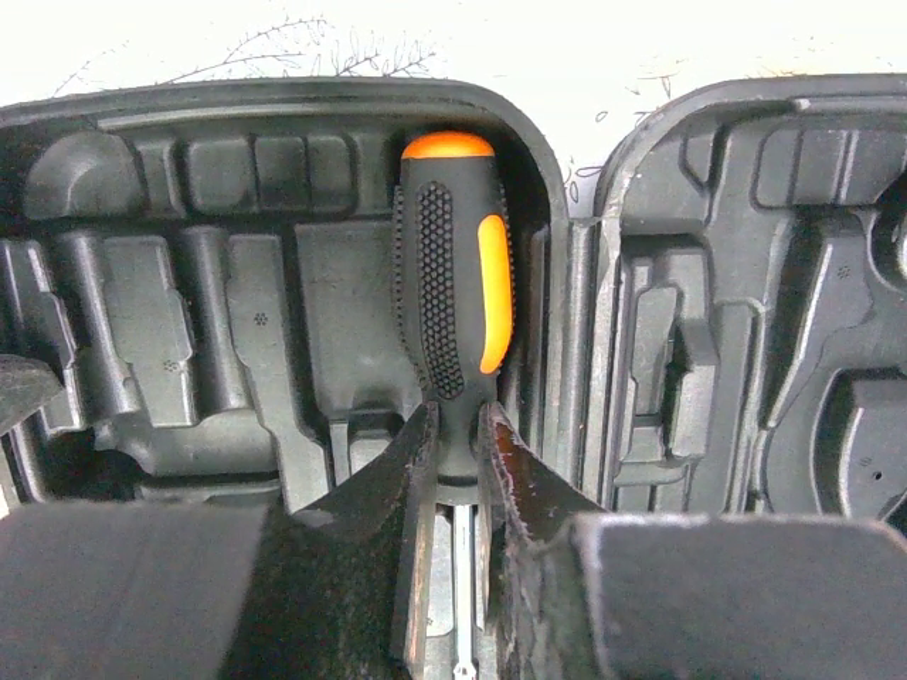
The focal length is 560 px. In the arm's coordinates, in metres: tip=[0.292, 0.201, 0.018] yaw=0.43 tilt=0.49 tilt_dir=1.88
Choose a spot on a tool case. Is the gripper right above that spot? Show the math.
Tool case: pixel (706, 360)
Where the gripper would land: (455, 415)
Error right in the picture ≈ 0.069 m
Error up in the picture ≈ 0.014 m
Picture right, in the arm's axes = (cos(yaw), sin(yaw)) = (cos(0.43), sin(0.43)) = (0.909, 0.417)
Picture up, in the arm's axes = (-sin(yaw), cos(yaw)) = (-0.417, 0.909)
Move = error right * picture right + error up * picture up = 0.069 * (0.909, 0.417) + 0.014 * (-0.417, 0.909) = (0.057, 0.041) m
Target = tip + move = (0.292, 0.201) + (0.057, 0.041) = (0.349, 0.242) m
Length of the move = sqrt(0.057^2 + 0.041^2) = 0.070 m
Lined up (within 0.02 m)? 0.070 >= 0.02, so no
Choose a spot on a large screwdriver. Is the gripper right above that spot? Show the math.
Large screwdriver: pixel (451, 241)
Where the gripper would land: (455, 415)
Error right in the picture ≈ -0.001 m
Error up in the picture ≈ 0.049 m
Picture right, in the arm's axes = (cos(yaw), sin(yaw)) = (cos(0.43), sin(0.43)) = (0.909, 0.417)
Picture up, in the arm's axes = (-sin(yaw), cos(yaw)) = (-0.417, 0.909)
Move = error right * picture right + error up * picture up = -0.001 * (0.909, 0.417) + 0.049 * (-0.417, 0.909) = (-0.021, 0.044) m
Target = tip + move = (0.292, 0.201) + (-0.021, 0.044) = (0.271, 0.245) m
Length of the move = sqrt((-0.021)^2 + 0.044^2) = 0.049 m
Lined up (within 0.02 m)? 0.049 >= 0.02, so no
